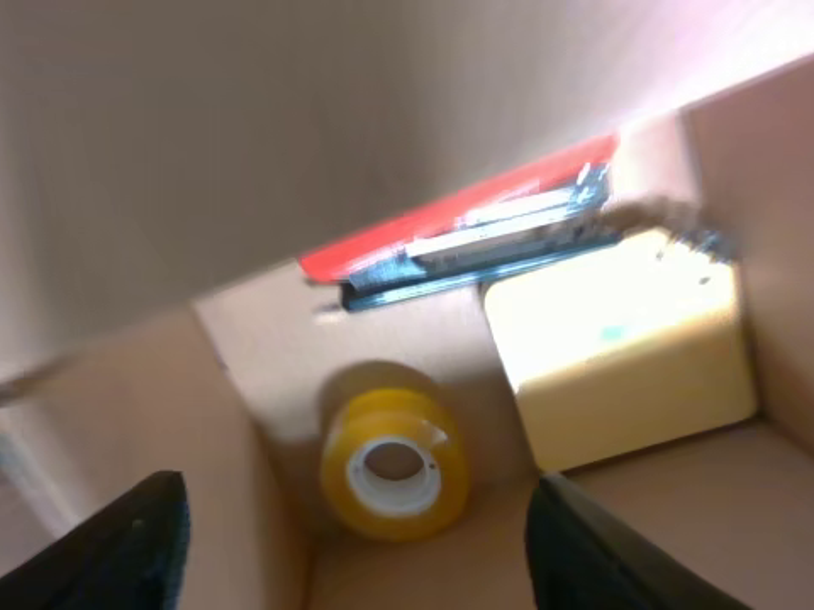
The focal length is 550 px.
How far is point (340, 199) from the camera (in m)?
0.097
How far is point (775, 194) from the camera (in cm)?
15.5
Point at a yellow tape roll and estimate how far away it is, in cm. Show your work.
Location: (404, 509)
Edges: (395, 388), (395, 539)
Size in the image = 539 - 388 = 151 px
Physical size ~ 6.0 cm
Distance from the camera = focal length * physical size / size in the image = 550 * 6.0 / 151 = 21.9 cm
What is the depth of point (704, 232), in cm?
19.1
